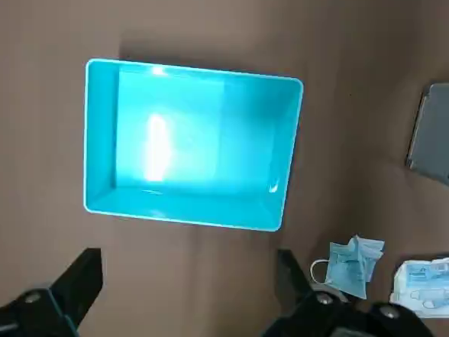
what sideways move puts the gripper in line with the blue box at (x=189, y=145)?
Left: 2.8 centimetres.

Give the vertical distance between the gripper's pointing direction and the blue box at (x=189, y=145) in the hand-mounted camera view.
Up: 2.3 centimetres.

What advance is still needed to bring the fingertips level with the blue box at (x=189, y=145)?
39.6 centimetres.

